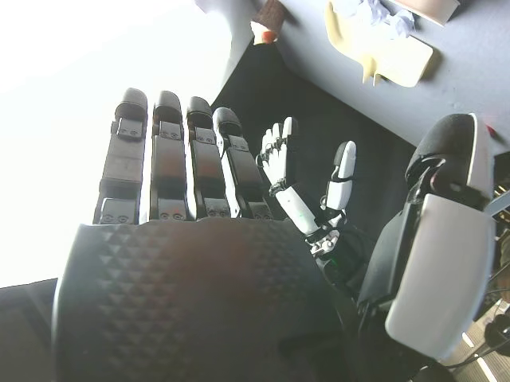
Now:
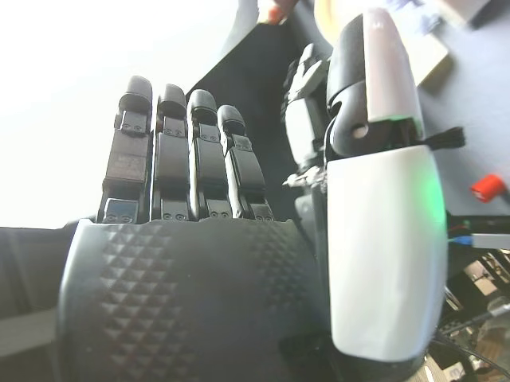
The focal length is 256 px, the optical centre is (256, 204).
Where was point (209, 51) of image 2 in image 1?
[213, 79]
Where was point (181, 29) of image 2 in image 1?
[189, 65]
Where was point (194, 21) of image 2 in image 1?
[199, 57]
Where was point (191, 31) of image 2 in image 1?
[198, 65]
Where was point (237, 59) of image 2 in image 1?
[235, 80]
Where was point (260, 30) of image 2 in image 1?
[250, 51]
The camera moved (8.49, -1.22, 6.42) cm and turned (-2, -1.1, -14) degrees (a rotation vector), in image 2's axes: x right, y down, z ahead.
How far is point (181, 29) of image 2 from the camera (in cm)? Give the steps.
In image 1: (189, 65)
Lens distortion: too large to triangulate
Depth by eye ≈ 44.8 cm
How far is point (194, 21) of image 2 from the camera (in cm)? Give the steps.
In image 1: (199, 57)
Lens distortion: too large to triangulate
Depth by eye ≈ 45.3 cm
